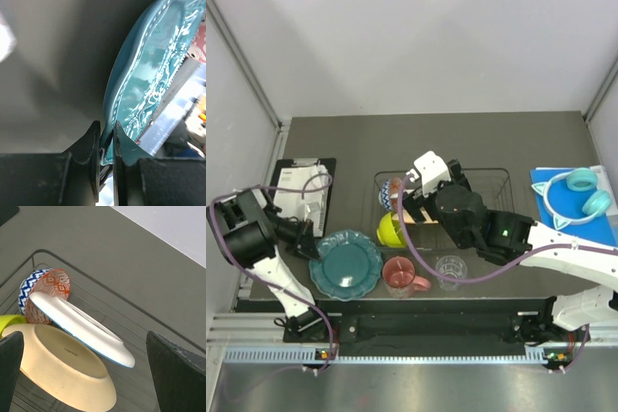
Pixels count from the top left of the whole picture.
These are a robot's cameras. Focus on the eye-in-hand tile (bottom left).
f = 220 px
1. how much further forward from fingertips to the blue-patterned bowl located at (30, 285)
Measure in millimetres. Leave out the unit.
174
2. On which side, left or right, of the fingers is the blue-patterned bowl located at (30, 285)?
left
